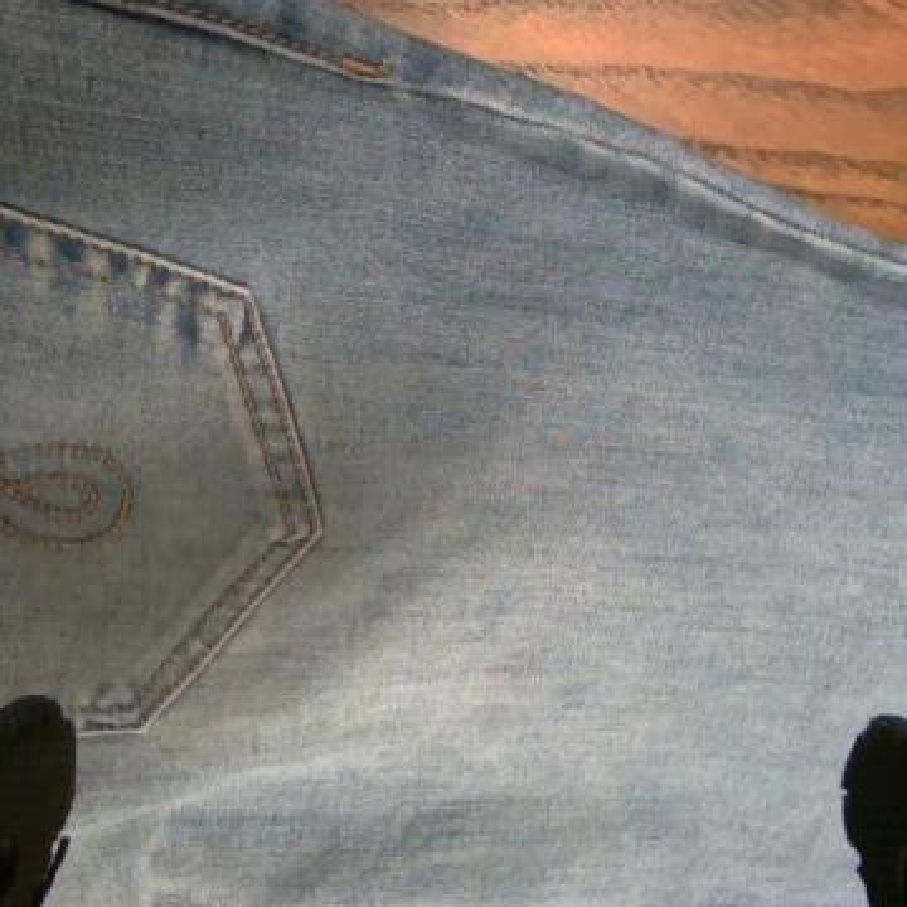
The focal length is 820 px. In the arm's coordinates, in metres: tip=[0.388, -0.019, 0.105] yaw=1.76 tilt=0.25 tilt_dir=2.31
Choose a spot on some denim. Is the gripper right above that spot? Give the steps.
Denim: at (275, 404)
Where the gripper would land: (362, 447)
Error right in the picture ≈ -0.020 m
Error up in the picture ≈ 0.012 m
Picture right, in the arm's axes = (cos(yaw), sin(yaw)) = (cos(1.76), sin(1.76)) = (-0.188, 0.982)
Picture up, in the arm's axes = (-sin(yaw), cos(yaw)) = (-0.982, -0.188)
Move = error right × picture right + error up × picture up = -0.020 × (-0.188, 0.982) + 0.012 × (-0.982, -0.188) = (-0.008, -0.022) m
New position = tip + move = (0.388, -0.019) + (-0.008, -0.022) = (0.380, -0.041) m
Distance to move = √((-0.008)² + (-0.022)²) = 0.023 m
Lined up (within 0.02 m)? 0.023 ≥ 0.02, so no
